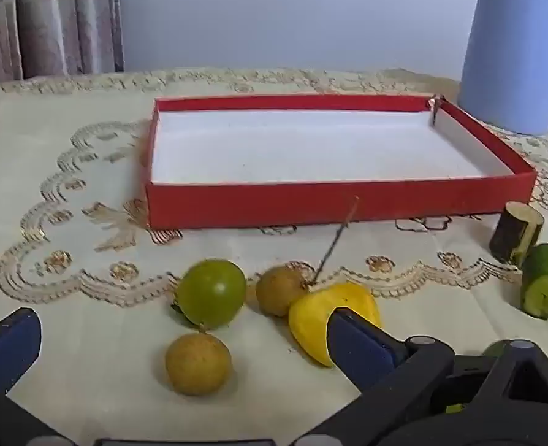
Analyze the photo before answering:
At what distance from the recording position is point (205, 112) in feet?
1.47

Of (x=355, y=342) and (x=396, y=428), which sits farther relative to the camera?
(x=355, y=342)

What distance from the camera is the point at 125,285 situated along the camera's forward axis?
25.2 cm

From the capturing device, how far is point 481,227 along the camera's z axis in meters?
0.34

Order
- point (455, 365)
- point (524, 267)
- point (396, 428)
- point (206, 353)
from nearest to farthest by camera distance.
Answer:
point (396, 428) < point (455, 365) < point (206, 353) < point (524, 267)

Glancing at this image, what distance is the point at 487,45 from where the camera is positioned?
1.764 feet

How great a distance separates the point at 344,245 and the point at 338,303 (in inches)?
3.43

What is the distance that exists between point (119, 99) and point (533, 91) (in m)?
0.54

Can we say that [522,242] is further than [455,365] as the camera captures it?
Yes

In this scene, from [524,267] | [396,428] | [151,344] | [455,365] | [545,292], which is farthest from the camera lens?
[524,267]

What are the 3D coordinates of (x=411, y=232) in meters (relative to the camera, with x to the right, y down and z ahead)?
(0.100, 0.008, 0.322)

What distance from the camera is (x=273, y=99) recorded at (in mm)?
459

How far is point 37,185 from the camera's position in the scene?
34.2cm

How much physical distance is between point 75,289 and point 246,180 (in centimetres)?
16.9

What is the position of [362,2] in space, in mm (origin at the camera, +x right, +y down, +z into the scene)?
(257, -577, 1111)

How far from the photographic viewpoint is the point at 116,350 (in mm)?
210

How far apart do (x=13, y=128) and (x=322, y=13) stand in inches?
37.17

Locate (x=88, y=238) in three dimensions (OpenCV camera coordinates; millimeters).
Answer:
(-122, 11, 286)

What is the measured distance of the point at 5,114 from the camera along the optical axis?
1.570 ft

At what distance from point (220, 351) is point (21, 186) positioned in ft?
0.82

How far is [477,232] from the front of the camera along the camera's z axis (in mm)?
328

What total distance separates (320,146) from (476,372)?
13.92 inches

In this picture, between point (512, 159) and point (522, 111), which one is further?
point (522, 111)
